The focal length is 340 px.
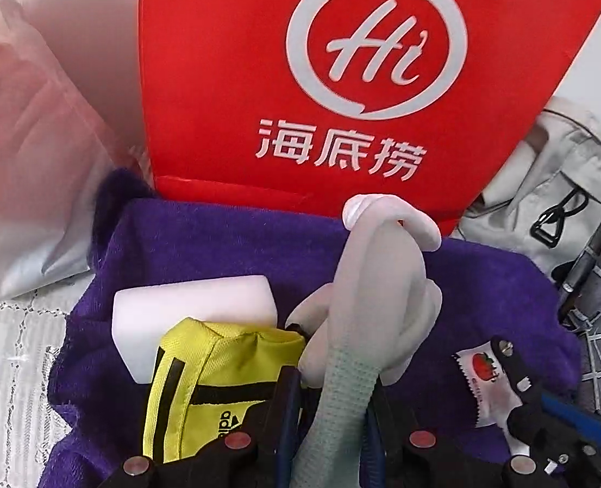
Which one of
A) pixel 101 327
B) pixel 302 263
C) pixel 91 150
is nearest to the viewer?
pixel 101 327

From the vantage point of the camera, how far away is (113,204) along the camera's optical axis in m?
0.193

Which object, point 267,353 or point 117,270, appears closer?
point 267,353

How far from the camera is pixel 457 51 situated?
13.2 centimetres

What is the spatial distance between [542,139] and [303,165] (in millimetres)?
187

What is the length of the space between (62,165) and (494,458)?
0.335 m

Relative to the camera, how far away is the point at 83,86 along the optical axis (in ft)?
0.731

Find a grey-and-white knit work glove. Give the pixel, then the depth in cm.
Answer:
(366, 327), 8.5 cm

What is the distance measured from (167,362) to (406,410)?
0.086 metres

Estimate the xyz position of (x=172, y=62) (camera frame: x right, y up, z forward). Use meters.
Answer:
(-0.063, 0.090, 0.138)

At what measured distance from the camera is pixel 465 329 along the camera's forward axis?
8.96 inches

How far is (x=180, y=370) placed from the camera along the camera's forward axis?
0.113m

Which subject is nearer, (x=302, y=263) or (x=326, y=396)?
(x=326, y=396)

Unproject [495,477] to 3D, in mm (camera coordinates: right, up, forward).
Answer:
(45, -53, 54)

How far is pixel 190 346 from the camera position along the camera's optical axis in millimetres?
114

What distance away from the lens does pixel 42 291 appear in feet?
0.603

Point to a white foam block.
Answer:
(194, 311)

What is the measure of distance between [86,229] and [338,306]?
179 millimetres

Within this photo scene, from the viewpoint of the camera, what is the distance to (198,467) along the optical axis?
0.060 m
